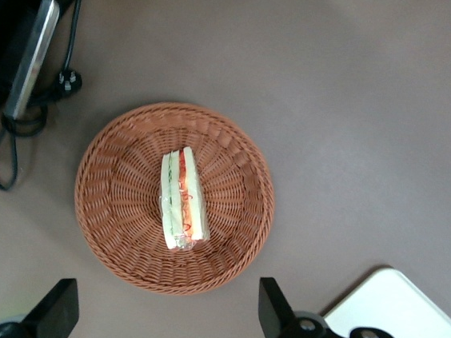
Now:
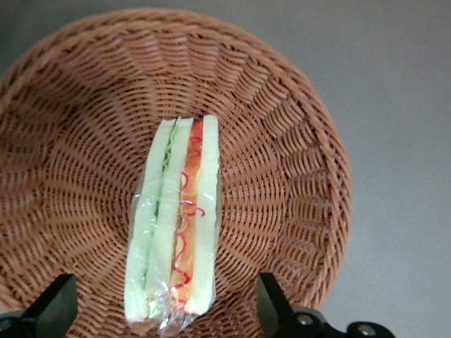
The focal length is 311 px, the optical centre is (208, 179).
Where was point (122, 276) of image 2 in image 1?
[164, 243]
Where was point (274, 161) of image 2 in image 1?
[229, 160]
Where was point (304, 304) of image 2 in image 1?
[259, 231]
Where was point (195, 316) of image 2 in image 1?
[197, 241]
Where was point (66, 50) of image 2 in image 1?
[110, 136]
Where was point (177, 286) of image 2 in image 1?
[186, 230]
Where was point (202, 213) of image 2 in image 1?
[191, 197]
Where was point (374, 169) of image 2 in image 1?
[289, 149]
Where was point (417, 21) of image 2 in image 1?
[288, 63]
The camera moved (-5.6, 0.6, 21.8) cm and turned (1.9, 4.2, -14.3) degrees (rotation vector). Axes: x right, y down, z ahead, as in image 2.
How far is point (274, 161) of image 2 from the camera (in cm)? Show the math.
Match in image 1: (229, 160)
Lens distortion: small
Without the rotation = (229, 160) rotated by (-1.9, -4.2, 14.3) degrees = (209, 173)
Parallax in x = 209 - 274 = -65 px
Pixels from centre = 209 - 208 = 1 px
Depth = (focal length · move right - pixels from centre · move ahead) / parallax = (311 · (-5.6) - 1 · 21.8) / (-65) = (-1741.6 - 21.8) / (-65) = -1763.4 / (-65) = 27.1 cm
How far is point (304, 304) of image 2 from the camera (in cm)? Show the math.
Match in image 1: (259, 231)
Lens distortion: small
Without the rotation = (259, 231) rotated by (-1.9, -4.2, 14.3) degrees = (221, 249)
Parallax in x = 221 - 304 = -83 px
Pixels from centre = 221 - 208 = 13 px
Depth = (focal length · move right - pixels from centre · move ahead) / parallax = (311 · (-5.6) - 13 · 21.8) / (-83) = (-1741.6 - 283.4) / (-83) = -2025 / (-83) = 24.4 cm
